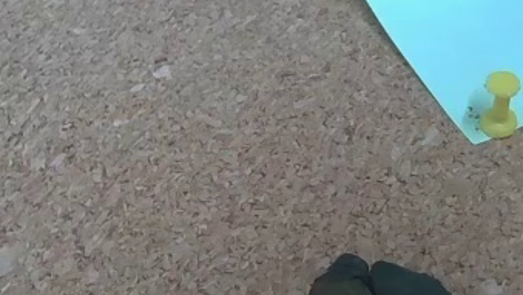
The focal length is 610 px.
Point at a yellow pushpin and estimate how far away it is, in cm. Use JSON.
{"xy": [499, 121], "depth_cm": 12.5}
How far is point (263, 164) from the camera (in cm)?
12.3
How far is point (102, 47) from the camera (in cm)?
14.1
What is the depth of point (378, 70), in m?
0.138
